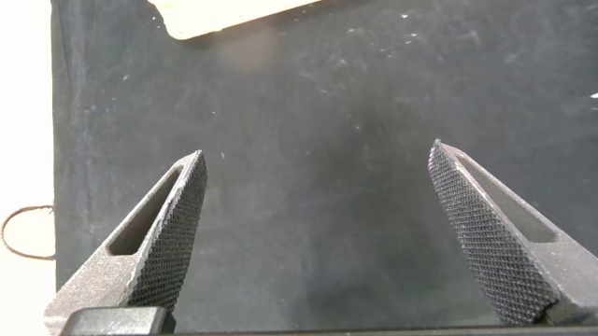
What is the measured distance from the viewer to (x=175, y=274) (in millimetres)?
93

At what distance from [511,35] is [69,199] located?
2.049 feet

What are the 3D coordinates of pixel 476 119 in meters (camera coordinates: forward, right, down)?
(0.373, 0.229, -0.060)

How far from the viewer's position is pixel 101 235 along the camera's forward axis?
14.04 inches

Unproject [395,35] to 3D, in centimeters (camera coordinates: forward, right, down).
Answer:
(42.4, 14.5, -18.5)

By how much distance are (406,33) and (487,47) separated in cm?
10.8

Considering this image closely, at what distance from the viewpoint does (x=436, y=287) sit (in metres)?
0.313

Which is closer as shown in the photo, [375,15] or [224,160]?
[224,160]

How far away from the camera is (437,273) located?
318 millimetres

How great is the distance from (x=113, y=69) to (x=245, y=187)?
0.279 meters

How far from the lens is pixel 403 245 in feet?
1.080

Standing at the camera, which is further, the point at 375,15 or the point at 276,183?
the point at 375,15

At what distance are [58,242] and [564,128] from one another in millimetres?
626

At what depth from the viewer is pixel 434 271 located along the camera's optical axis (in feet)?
1.046

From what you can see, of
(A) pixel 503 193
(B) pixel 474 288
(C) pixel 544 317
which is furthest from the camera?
(B) pixel 474 288

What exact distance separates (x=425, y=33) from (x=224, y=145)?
12.58 inches

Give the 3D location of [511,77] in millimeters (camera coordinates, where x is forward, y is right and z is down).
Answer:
(388, 284, -117)

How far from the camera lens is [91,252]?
1.151 ft

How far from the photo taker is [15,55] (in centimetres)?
49.7

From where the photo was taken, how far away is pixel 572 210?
0.330 meters

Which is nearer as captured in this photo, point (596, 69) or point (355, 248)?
point (355, 248)

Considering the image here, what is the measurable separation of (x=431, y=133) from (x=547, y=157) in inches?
5.23

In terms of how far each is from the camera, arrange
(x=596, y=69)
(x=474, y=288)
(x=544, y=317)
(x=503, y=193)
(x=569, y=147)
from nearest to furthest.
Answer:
(x=544, y=317) < (x=503, y=193) < (x=474, y=288) < (x=569, y=147) < (x=596, y=69)
